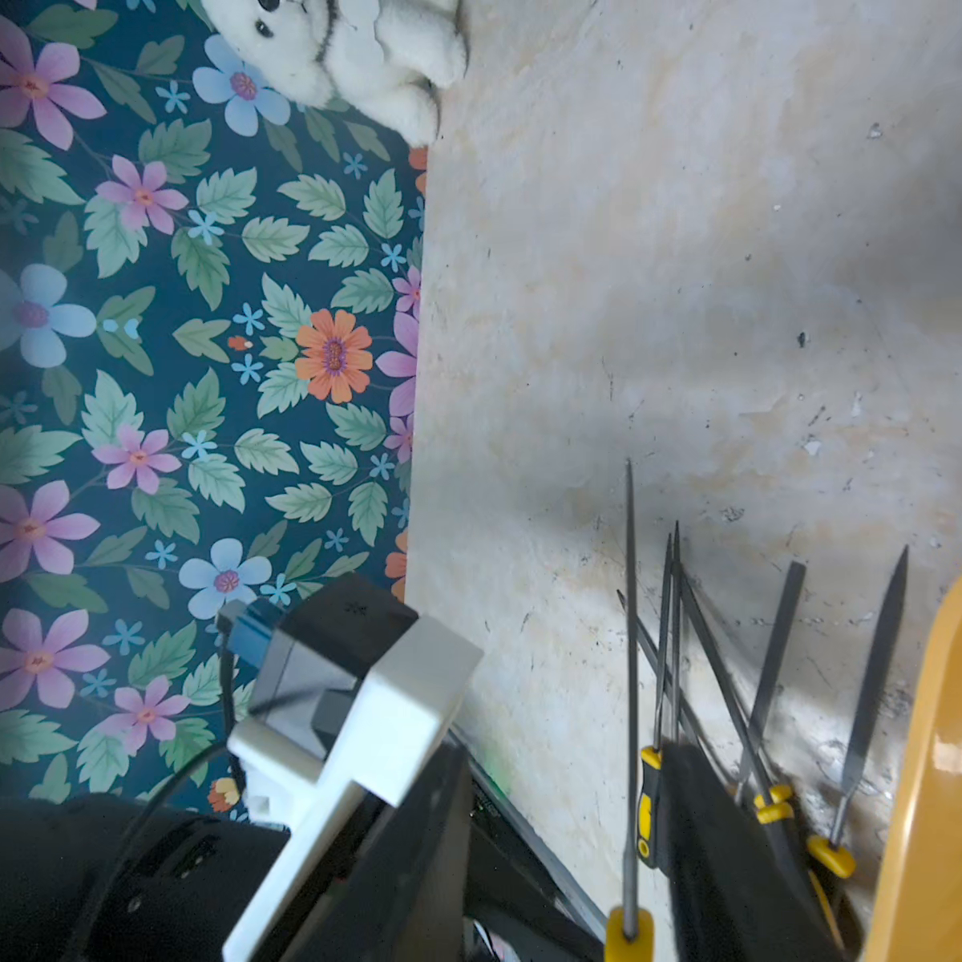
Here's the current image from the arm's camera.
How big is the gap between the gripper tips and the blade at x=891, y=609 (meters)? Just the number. 0.180
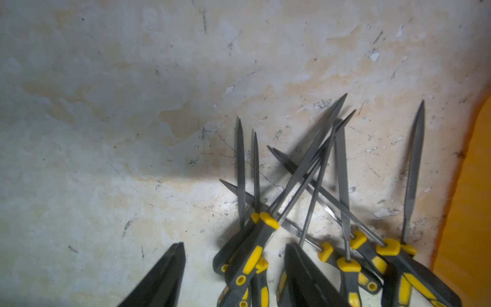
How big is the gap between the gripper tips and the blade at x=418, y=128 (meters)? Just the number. 0.180
